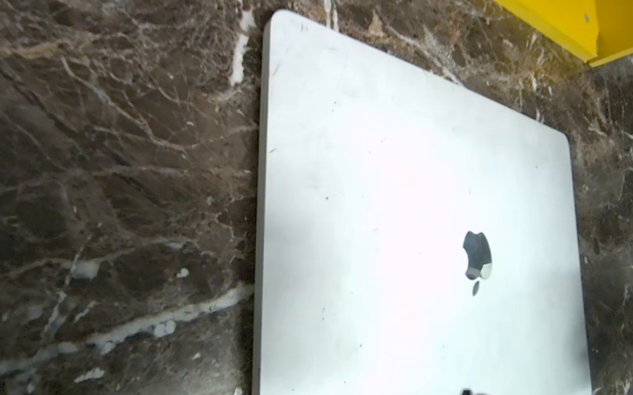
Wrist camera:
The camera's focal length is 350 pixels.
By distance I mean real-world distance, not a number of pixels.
the spot at pixel (581, 184) ↔ the spot at pixel (345, 333) distance: 33.3 cm
depth to the spot at pixel (461, 303): 21.4 cm
lens-to-spot at pixel (548, 81) distance: 36.1 cm
depth of the spot at pixel (535, 312): 26.1 cm
the spot at pixel (535, 312) / the spot at pixel (548, 81) distance: 21.8 cm
further back: the spot at pixel (93, 64) or the spot at pixel (581, 184): The spot at pixel (581, 184)
depth reading for the spot at pixel (522, 11): 33.5 cm
